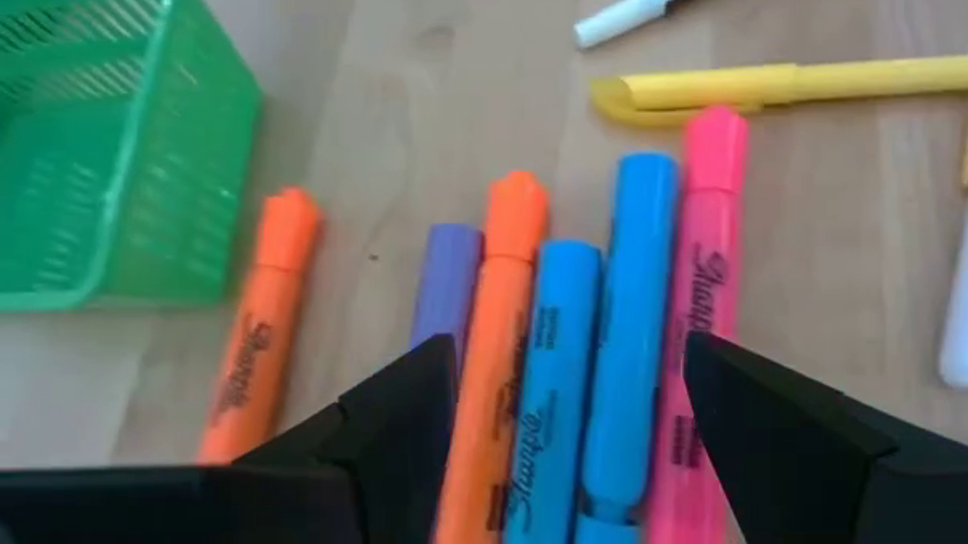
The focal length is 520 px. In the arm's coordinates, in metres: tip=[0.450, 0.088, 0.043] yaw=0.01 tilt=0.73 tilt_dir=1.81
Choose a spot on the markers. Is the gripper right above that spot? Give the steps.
Markers: at (628, 368)
Going straight down, the gripper lands at: (578, 370)
Gap right in the picture ~ 0.013 m
Gap up in the picture ~ 0.000 m
Picture right, in the arm's axes = (cos(yaw), sin(yaw)) = (cos(0.01), sin(0.01)) = (1.000, 0.010)
Picture up, in the arm's axes = (-sin(yaw), cos(yaw)) = (-0.010, 1.000)
Move = gap right * picture right + gap up * picture up = 0.013 * (1.000, 0.010) + 0.000 * (-0.010, 1.000) = (0.013, 0.000) m
Goal = tip + move = (0.450, 0.088) + (0.013, 0.000) = (0.463, 0.088) m
Distance to move = sqrt(0.013**2 + 0.000**2) = 0.013 m
Lined up (within 0.02 m)? 0.013 < 0.02, so yes
